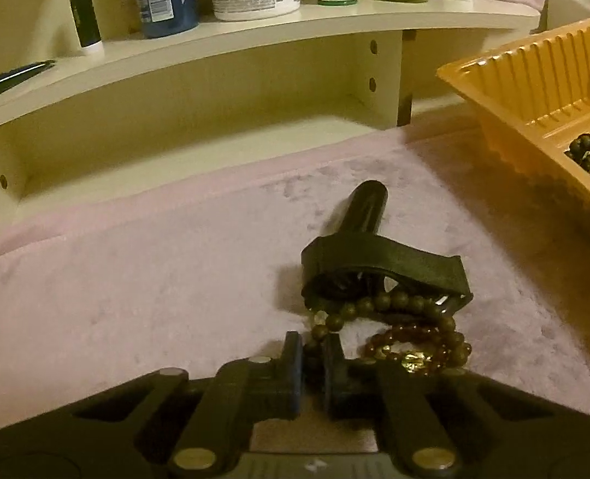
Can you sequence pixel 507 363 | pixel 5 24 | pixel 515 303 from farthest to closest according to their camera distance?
pixel 5 24, pixel 515 303, pixel 507 363

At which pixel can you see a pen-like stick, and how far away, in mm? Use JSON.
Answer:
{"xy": [0, 86], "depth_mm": 215}

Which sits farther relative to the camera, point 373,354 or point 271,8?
point 271,8

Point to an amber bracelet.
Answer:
[407, 342]

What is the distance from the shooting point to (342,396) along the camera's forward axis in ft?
0.311

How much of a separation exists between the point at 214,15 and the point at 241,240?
170 millimetres

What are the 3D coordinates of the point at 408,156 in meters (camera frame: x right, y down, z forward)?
(0.078, -0.058, 0.269)

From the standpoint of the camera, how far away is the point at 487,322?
0.546 feet

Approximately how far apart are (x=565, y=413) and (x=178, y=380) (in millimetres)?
85

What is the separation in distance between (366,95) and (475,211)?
164 millimetres

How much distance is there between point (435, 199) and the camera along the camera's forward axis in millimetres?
234

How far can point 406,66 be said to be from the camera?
275 millimetres

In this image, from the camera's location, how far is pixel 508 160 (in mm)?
252

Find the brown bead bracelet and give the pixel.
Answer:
(379, 329)

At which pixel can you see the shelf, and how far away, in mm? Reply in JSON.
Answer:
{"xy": [271, 39], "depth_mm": 229}

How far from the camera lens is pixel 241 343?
0.172 metres

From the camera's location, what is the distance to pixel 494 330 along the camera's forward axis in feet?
0.534

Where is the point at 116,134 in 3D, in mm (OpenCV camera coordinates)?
(-159, -93, 327)

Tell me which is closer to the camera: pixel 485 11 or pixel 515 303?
pixel 515 303

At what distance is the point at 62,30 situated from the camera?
0.250 metres

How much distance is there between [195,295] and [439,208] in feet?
0.473

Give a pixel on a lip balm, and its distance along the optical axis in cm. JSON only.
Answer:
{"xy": [83, 11], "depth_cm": 21.6}

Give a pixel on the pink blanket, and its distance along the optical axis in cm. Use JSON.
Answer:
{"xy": [108, 290], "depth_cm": 20.1}
